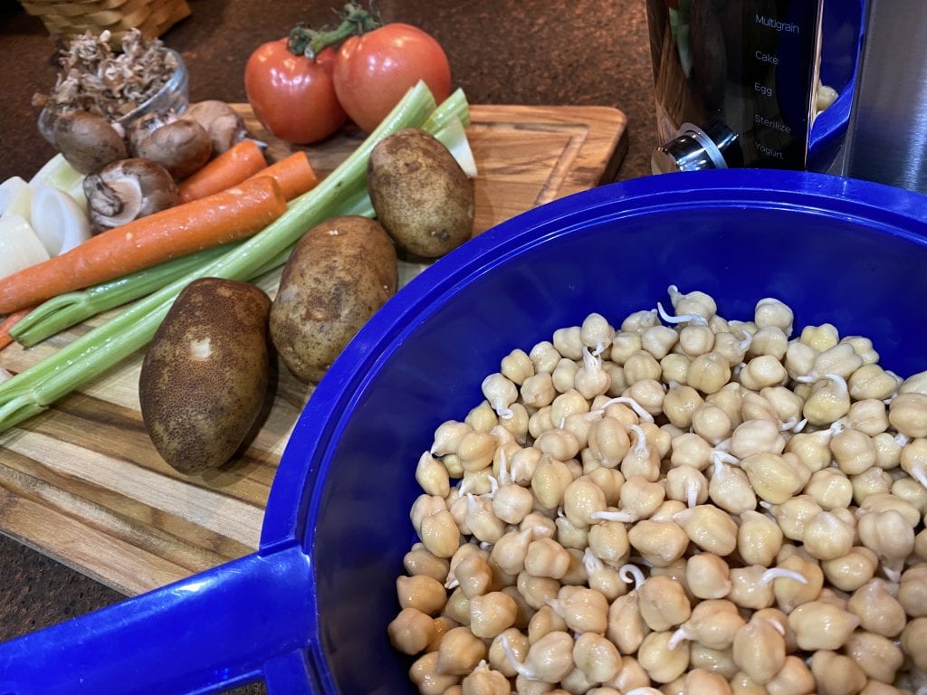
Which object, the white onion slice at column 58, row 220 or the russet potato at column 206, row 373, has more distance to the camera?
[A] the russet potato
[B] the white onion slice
[B] the white onion slice

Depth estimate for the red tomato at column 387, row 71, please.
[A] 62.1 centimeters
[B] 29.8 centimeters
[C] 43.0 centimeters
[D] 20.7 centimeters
[A] 62.1 centimeters

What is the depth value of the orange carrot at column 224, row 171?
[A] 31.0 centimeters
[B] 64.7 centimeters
[B] 64.7 centimeters

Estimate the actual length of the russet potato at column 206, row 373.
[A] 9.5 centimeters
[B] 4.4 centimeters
[A] 9.5 centimeters

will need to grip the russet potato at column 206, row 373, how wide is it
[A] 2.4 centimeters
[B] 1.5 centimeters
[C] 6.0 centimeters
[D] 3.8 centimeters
[C] 6.0 centimeters

